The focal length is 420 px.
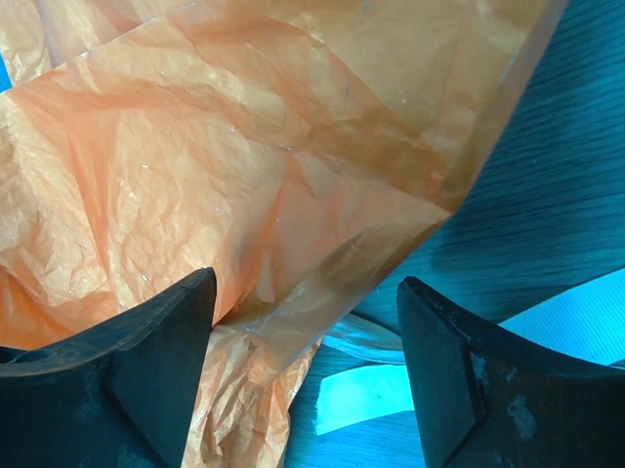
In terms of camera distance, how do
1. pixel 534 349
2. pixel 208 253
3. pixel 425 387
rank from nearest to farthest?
1. pixel 534 349
2. pixel 425 387
3. pixel 208 253

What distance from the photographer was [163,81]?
171 millimetres

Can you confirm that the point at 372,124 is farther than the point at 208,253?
No

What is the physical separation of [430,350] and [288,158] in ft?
0.289

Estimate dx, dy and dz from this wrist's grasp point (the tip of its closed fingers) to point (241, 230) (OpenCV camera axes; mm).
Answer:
(-26, -19, 22)

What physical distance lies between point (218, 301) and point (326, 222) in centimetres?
6.0

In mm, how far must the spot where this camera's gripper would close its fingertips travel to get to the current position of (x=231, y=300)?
39

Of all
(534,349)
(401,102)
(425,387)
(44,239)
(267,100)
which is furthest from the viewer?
(44,239)

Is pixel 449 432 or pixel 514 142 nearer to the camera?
pixel 449 432

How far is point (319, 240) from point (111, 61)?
116mm

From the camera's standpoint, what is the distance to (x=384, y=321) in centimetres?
17.8

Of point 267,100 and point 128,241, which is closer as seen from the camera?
point 267,100

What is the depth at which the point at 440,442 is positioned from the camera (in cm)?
9.9

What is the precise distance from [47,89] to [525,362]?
0.680 feet

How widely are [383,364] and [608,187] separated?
0.109 m

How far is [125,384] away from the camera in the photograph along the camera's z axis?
7.9 centimetres

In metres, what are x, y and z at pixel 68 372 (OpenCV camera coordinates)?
(-0.036, 0.020, 0.061)

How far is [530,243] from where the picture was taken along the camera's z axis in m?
0.134

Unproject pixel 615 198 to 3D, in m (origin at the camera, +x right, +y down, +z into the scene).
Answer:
(0.085, -0.010, 0.117)

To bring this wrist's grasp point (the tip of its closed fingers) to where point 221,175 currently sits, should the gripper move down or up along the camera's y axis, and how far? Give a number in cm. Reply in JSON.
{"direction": "up", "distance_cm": 4.1}

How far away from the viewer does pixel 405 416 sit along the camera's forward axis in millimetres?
186

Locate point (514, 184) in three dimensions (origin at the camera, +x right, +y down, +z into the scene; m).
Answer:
(0.064, -0.016, 0.132)

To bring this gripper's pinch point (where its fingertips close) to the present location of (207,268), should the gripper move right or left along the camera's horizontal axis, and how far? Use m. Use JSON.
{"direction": "left", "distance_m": 0.035}

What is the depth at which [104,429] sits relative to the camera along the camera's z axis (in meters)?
0.071

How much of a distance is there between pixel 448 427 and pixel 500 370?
0.031m

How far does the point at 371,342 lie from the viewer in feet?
0.572

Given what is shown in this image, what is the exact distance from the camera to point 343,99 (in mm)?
144
